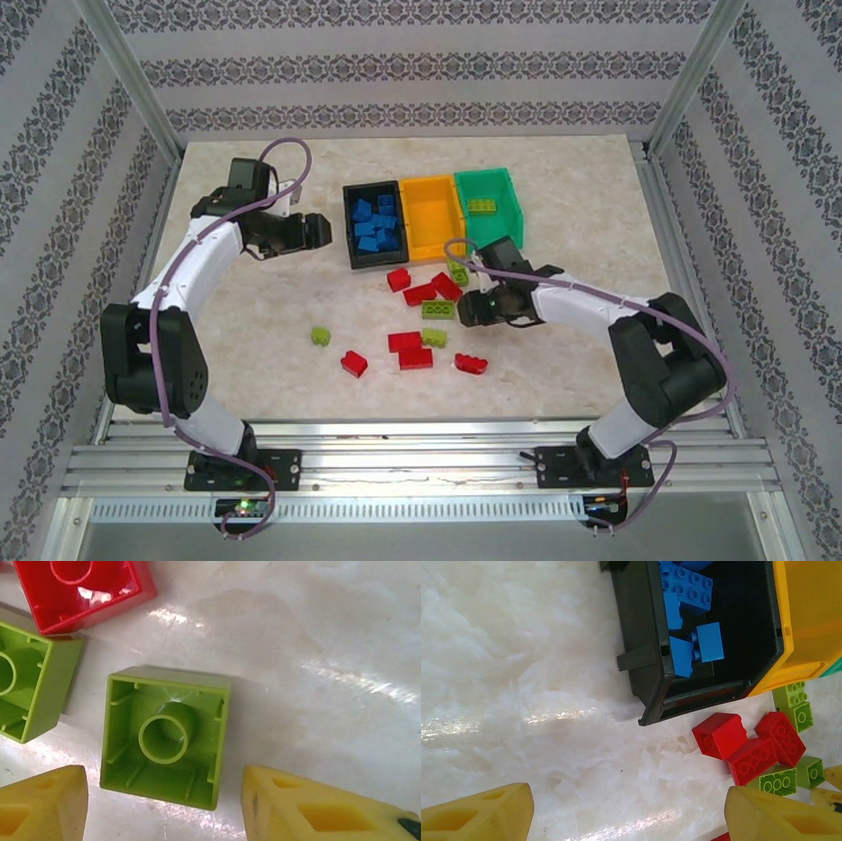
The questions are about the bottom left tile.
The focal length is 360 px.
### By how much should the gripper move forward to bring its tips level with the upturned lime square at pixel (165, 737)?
About 0.016 meters.

